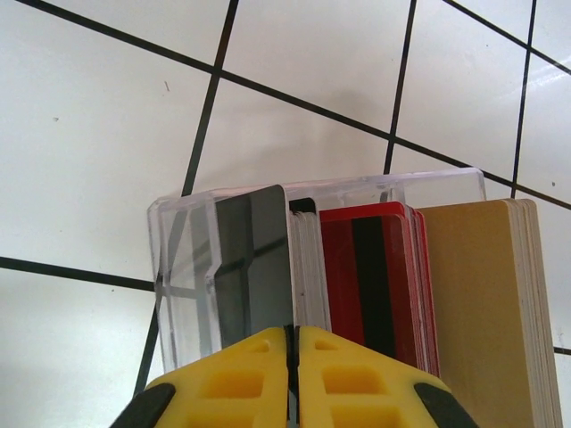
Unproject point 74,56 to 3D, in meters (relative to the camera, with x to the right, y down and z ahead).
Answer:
(-0.085, -0.065, 0.140)

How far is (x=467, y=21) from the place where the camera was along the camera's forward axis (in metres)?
0.222

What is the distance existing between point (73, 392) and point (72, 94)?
116 mm

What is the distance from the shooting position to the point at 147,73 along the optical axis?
0.150 metres

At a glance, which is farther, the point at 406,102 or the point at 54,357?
the point at 406,102

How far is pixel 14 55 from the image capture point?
13.3 centimetres

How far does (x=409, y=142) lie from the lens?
7.85 inches

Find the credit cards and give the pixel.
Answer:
[375,276]

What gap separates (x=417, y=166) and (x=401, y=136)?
1.9 cm

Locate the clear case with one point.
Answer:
(182, 267)

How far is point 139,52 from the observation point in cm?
15.0

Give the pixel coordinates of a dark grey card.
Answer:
[254,258]

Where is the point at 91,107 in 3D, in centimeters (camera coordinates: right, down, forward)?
(-7.9, -4.5, 14.2)

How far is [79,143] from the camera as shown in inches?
5.49

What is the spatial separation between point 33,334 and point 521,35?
12.88 inches

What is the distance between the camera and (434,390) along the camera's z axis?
6.0cm

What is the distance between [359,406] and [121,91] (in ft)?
0.479

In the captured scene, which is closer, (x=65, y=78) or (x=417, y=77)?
(x=65, y=78)

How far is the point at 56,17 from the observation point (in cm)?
13.9

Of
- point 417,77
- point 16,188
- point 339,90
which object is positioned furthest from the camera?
point 417,77
